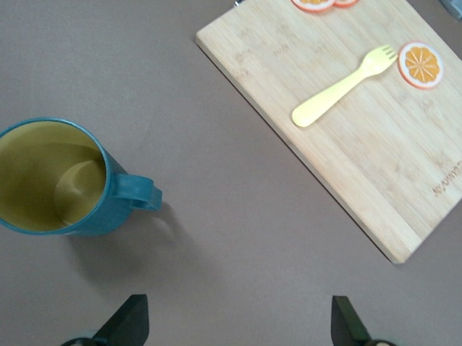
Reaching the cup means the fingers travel 180 millimetres to the left, 69 millimetres up and 125 millimetres forward.
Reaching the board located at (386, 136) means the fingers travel 151 millimetres to the right, 112 millimetres up and 192 millimetres forward.
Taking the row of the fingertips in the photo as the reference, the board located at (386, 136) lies above it.
